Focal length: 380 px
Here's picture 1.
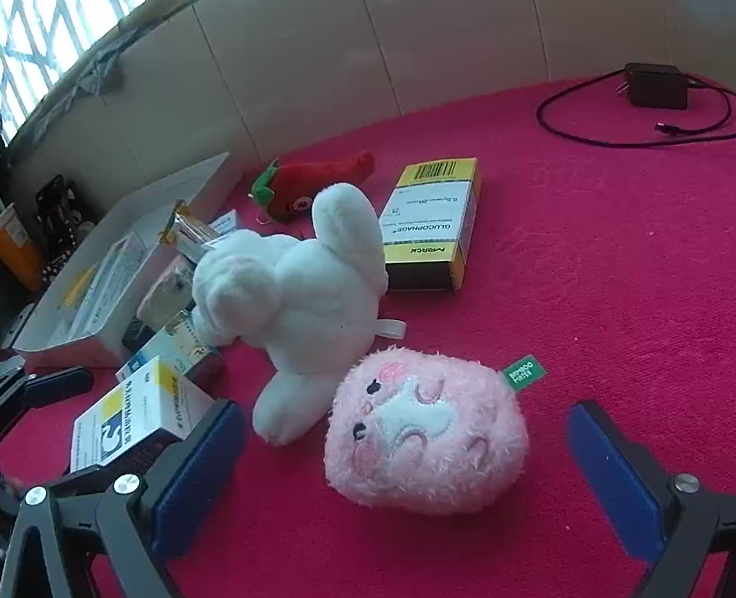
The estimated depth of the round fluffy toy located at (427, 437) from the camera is 11.0 cm.
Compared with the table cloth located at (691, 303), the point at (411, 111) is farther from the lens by 29.8 cm.
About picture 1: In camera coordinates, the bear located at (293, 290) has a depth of 16.1 cm.
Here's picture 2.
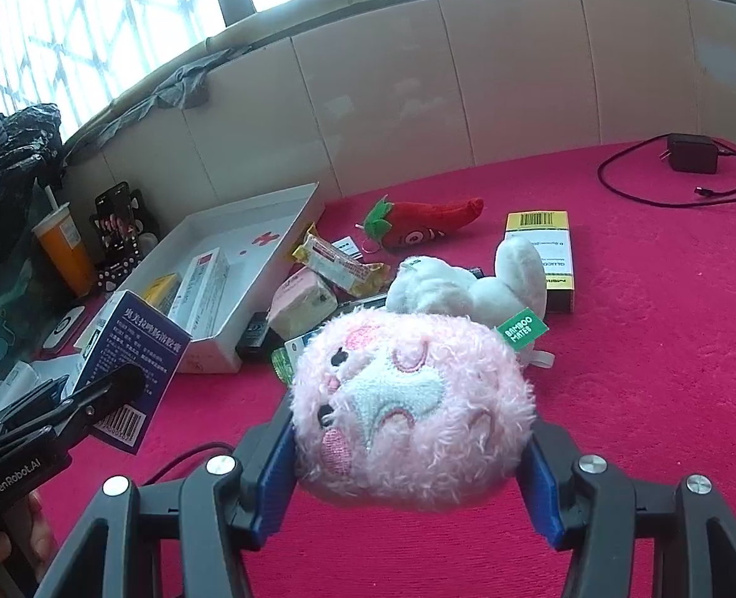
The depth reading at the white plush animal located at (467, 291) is 19.6 cm.
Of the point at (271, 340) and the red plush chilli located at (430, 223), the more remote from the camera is the red plush chilli located at (430, 223).
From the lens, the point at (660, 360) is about 18.6 cm away.
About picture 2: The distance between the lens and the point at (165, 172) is 54.7 cm.
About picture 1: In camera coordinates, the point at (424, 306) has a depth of 20.7 cm.
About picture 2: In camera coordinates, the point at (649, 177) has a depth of 35.1 cm.
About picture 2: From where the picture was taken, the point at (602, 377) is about 19.6 cm away.
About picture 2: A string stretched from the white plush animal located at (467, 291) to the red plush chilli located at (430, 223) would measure 17.4 cm.
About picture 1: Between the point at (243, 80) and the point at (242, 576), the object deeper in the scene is the point at (243, 80).
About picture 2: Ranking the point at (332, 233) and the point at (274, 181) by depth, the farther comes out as the point at (274, 181).
